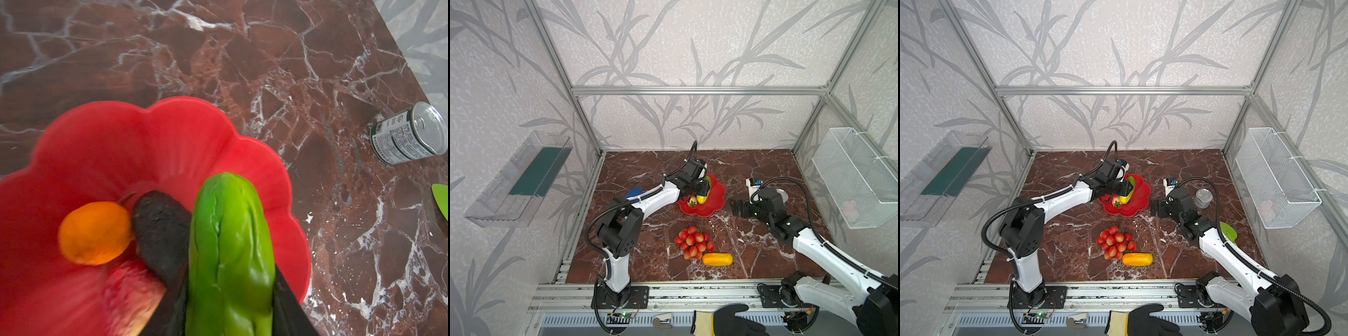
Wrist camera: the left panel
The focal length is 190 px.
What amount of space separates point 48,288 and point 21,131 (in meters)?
0.135

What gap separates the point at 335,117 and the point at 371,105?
9.7cm

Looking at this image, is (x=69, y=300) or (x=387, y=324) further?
(x=387, y=324)

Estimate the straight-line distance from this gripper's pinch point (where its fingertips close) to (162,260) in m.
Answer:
0.076

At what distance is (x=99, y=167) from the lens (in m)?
0.169

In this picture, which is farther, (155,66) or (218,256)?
(155,66)

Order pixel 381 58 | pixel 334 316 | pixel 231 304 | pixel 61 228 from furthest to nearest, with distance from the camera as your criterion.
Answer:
pixel 381 58
pixel 334 316
pixel 61 228
pixel 231 304

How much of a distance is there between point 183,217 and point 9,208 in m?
0.116

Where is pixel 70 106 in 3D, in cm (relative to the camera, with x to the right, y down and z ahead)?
(-15.7, -5.9, 19.8)

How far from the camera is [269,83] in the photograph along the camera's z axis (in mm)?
278

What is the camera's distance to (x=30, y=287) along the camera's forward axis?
138 millimetres

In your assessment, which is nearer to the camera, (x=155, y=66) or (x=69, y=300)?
(x=69, y=300)

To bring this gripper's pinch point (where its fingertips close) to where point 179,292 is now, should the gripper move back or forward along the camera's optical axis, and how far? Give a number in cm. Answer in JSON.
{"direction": "back", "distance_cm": 1.9}

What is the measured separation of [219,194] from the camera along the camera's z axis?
7.2 cm

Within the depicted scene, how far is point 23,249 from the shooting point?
139 millimetres

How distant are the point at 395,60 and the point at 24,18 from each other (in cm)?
60.5

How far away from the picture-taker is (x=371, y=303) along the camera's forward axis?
0.245 meters

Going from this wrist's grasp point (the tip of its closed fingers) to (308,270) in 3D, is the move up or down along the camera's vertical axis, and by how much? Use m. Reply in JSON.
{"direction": "down", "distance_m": 0.040}

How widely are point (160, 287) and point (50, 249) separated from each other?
0.090 meters

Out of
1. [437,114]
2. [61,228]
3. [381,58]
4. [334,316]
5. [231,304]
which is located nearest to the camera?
[231,304]

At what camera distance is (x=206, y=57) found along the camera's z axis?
0.842 ft

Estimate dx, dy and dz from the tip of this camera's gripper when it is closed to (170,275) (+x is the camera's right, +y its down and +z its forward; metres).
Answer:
(-0.044, 0.028, 0.055)

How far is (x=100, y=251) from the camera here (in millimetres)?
146

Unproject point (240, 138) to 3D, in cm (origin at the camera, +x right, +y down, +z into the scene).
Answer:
(1.6, -2.8, 18.7)

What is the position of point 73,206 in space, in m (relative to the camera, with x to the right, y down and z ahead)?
(-0.126, 0.030, 0.162)

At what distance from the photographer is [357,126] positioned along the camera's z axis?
31.0 centimetres

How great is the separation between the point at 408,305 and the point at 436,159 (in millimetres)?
267
